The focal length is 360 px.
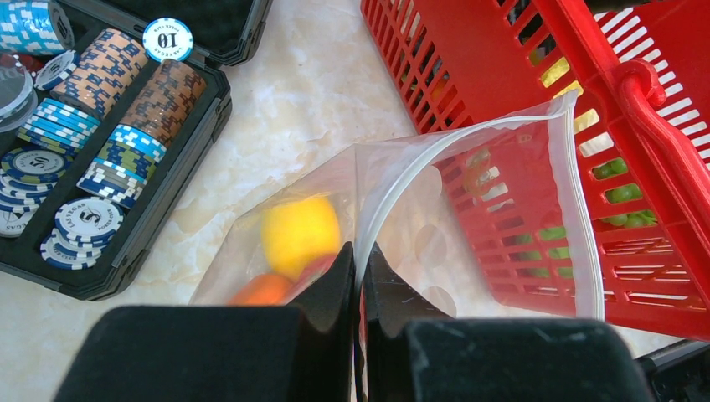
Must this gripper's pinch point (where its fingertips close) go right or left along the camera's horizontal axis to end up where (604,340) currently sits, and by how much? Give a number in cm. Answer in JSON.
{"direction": "right", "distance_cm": 2.2}

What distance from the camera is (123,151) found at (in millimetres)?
262

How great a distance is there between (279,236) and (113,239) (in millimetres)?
119

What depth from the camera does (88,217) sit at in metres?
0.259

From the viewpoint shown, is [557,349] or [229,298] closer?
[557,349]

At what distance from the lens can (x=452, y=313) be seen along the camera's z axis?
36.1cm

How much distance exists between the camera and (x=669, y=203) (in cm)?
17.0

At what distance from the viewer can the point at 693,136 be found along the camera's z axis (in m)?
0.389

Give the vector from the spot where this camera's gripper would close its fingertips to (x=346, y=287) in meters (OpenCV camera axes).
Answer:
(-0.004, 0.004, -0.053)

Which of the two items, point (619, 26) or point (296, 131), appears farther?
point (619, 26)

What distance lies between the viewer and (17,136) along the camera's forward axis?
0.249m

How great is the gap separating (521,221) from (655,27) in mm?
306

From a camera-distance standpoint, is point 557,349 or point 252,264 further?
point 252,264

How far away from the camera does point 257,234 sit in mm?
312

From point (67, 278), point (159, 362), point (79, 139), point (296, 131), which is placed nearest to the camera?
point (159, 362)

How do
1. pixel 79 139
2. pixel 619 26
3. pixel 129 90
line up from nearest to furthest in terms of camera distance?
pixel 79 139
pixel 129 90
pixel 619 26

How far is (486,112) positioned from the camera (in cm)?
27.6

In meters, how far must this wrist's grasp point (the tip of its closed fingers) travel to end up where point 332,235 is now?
0.136

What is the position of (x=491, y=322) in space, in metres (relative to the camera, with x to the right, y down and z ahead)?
(0.012, 0.011, 0.033)

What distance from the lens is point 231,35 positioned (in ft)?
1.072

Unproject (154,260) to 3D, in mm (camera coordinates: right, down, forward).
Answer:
(-177, 51, 308)

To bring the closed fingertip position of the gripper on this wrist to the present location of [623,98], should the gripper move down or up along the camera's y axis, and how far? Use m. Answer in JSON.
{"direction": "up", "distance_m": 0.067}

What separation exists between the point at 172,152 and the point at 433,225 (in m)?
0.254

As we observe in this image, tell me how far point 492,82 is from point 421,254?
18.3cm

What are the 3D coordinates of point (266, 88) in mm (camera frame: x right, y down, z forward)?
(-100, -120, 383)

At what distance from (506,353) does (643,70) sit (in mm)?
185

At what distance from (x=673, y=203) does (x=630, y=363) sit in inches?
7.23
